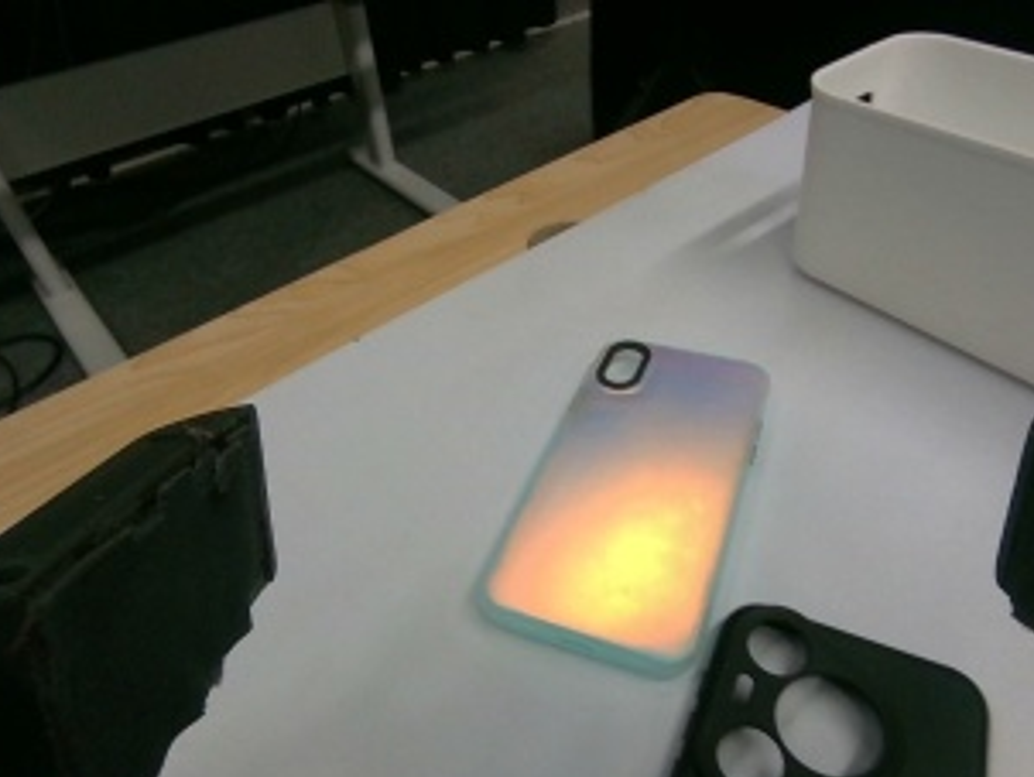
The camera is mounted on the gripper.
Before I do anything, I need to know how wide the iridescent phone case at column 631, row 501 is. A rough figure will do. Approximately 7 cm.
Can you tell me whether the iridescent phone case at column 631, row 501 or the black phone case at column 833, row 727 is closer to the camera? The black phone case.
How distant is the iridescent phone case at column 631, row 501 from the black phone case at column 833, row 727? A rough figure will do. Approximately 10 cm.
